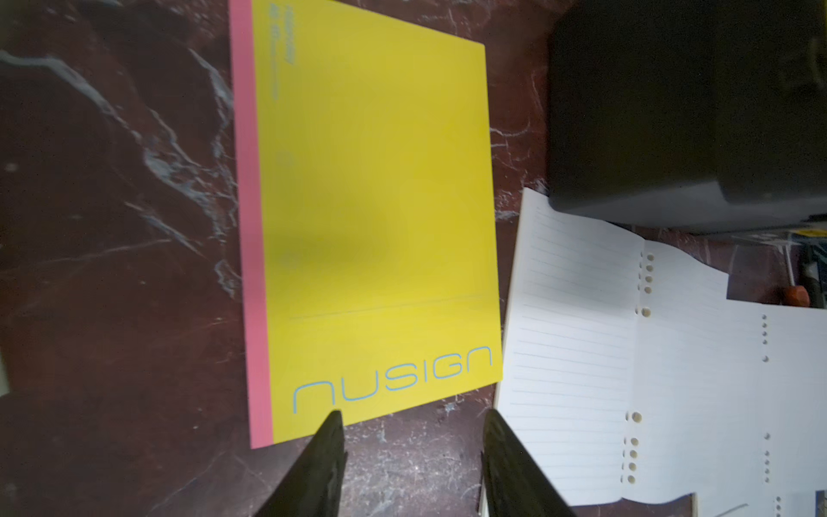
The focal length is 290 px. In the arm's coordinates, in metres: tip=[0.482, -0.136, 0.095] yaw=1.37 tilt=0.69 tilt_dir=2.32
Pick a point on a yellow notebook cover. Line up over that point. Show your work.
Yellow notebook cover: at (366, 192)
Going straight down, the gripper lands at: (356, 365)
Error right in the picture ≈ 0.003 m
Error up in the picture ≈ 0.089 m
Picture right, in the arm's axes = (cos(yaw), sin(yaw)) = (cos(1.37), sin(1.37)) = (0.199, 0.980)
Picture up, in the arm's axes = (-sin(yaw), cos(yaw)) = (-0.980, 0.199)
Move = error right * picture right + error up * picture up = 0.003 * (0.199, 0.980) + 0.089 * (-0.980, 0.199) = (-0.087, 0.021) m
Target = tip + move = (0.482, -0.136) + (-0.087, 0.021) = (0.395, -0.115) m
Length of the move = sqrt((-0.087)^2 + 0.021^2) = 0.089 m
Already lined up (within 0.02 m)? 0.089 >= 0.02, so no
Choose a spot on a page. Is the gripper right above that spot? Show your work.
Page: at (561, 403)
Going straight down, the gripper lands at: (356, 365)
Error right in the picture ≈ 0.157 m
Error up in the picture ≈ -0.045 m
Picture right, in the arm's axes = (cos(yaw), sin(yaw)) = (cos(1.37), sin(1.37)) = (0.199, 0.980)
Picture up, in the arm's axes = (-sin(yaw), cos(yaw)) = (-0.980, 0.199)
Move = error right * picture right + error up * picture up = 0.157 * (0.199, 0.980) + (-0.045) * (-0.980, 0.199) = (0.075, 0.145) m
Target = tip + move = (0.482, -0.136) + (0.075, 0.145) = (0.557, 0.009) m
Length of the move = sqrt(0.075^2 + 0.145^2) = 0.163 m
Lined up (within 0.02 m)? 0.163 >= 0.02, so no
